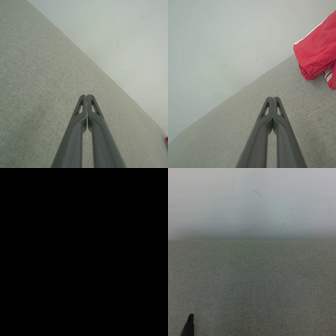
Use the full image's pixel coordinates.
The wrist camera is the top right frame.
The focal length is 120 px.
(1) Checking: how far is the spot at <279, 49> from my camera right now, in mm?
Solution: 549 mm.
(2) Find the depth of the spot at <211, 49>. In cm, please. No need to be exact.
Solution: 60 cm.
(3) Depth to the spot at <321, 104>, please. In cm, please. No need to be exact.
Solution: 17 cm.
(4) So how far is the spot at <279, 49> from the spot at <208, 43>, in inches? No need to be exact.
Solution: 13 in.
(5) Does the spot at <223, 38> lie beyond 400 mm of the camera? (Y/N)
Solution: Y.
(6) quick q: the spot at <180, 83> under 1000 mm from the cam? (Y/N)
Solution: Y.
